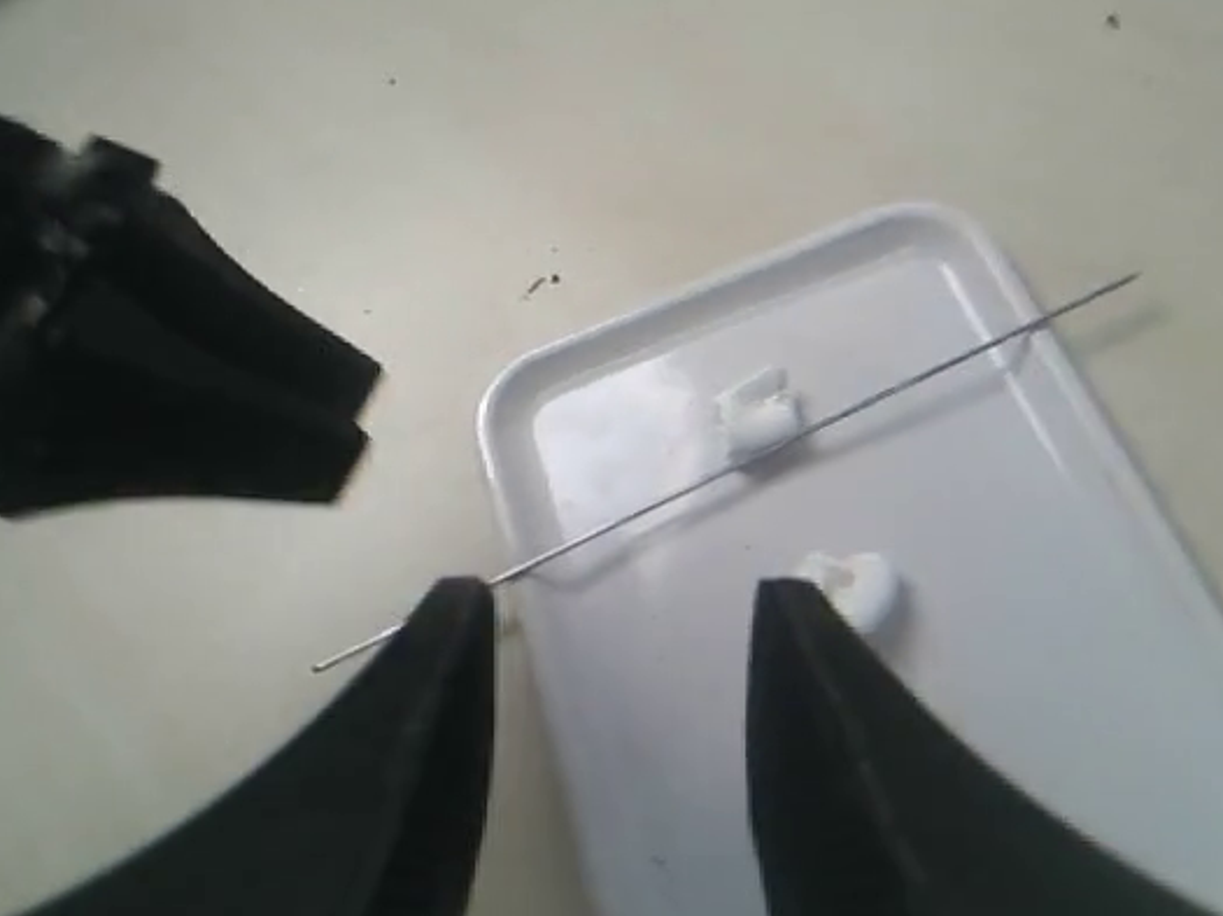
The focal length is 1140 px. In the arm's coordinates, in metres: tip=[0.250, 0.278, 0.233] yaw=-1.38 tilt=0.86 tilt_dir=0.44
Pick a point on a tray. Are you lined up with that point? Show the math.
Tray: pixel (1065, 637)
Spot straight below the gripper: (842, 836)
Offset right in the image ≈ 0.069 m
Offset up in the image ≈ 0.054 m
Image right, in the arm's axes = (cos(yaw), sin(yaw)) = (cos(-1.38), sin(-1.38)) = (0.190, -0.982)
Image up, in the arm's axes = (-sin(yaw), cos(yaw)) = (0.982, 0.190)
Move = offset right × image right + offset up × image up = 0.069 × (0.190, -0.982) + 0.054 × (0.982, 0.190) = (0.066, -0.057) m
Goal = tip + move = (0.250, 0.278) + (0.066, -0.057) = (0.316, 0.221) m
Length of the move = √(0.066² + (-0.057)²) = 0.087 m
Lined up (within 0.02 m)? 0.087 ≥ 0.02, so no
